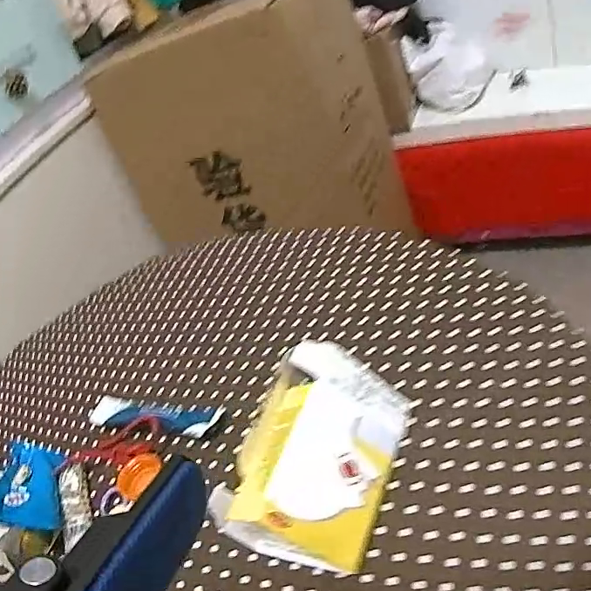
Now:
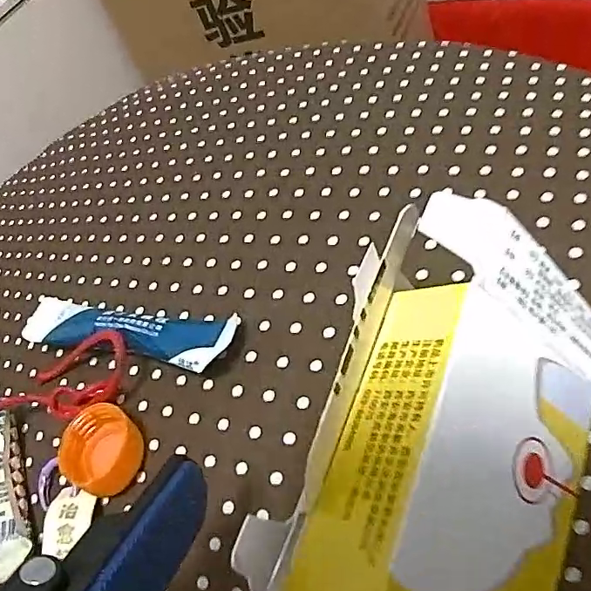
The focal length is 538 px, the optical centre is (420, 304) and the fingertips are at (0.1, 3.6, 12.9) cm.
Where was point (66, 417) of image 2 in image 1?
[120, 465]
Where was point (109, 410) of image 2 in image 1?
[148, 459]
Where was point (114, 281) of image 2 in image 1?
[149, 388]
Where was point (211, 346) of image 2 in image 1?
[206, 423]
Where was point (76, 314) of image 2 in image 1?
[125, 408]
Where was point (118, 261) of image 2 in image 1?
[149, 375]
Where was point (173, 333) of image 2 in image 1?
[185, 417]
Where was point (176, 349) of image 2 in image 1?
[186, 425]
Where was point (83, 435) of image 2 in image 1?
[132, 472]
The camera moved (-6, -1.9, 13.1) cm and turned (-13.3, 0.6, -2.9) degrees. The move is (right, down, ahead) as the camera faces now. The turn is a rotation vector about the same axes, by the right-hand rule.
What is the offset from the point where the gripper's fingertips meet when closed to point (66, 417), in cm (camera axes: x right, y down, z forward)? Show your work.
Same point in image 1: (120, 465)
Lens distortion: too large to triangulate
Depth by eye ~ 15.3 cm
Right of the camera ~ -12.2 cm
Down from the camera ~ 3.9 cm
Offset = (right, down, depth) - fingertips = (-12.2, 3.9, 15.3) - (0.1, 3.6, 12.9) = (-12.3, 0.3, 2.4) cm
Between the fingers? no
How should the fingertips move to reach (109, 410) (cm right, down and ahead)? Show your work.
Same point in image 1: (148, 459)
Lens distortion: too large to triangulate
Depth by eye ~ 15.0 cm
Right of the camera ~ -10.0 cm
Down from the camera ~ 3.4 cm
Offset = (right, down, depth) - fingertips = (-10.0, 3.4, 15.0) - (0.1, 3.6, 12.9) = (-10.1, -0.2, 2.1) cm
Between the fingers? no
